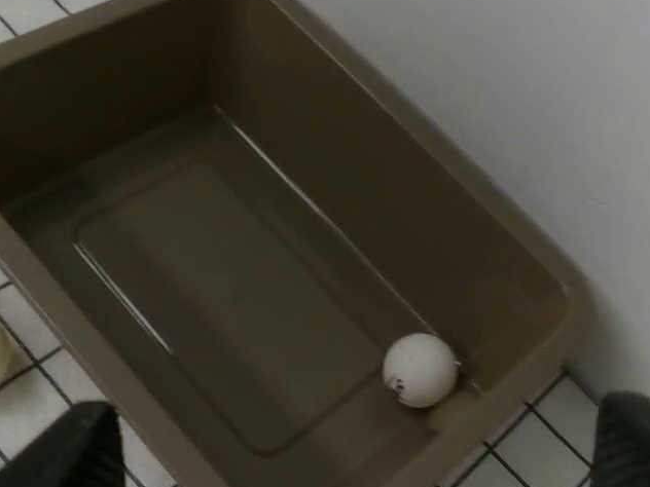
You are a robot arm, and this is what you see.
In this photo, of point [602, 114] and point [221, 135], the one closer to the camera is point [602, 114].
Point [397, 341] appears at a camera distance of 51.8 cm.
Measured from the camera, point [448, 326] is 54.4 cm away.
The photo places point [643, 380] at a depth of 52.1 cm.
The camera depth at point [409, 183] is 51.7 cm.
The camera is separated from point [286, 200] by 58.1 cm.
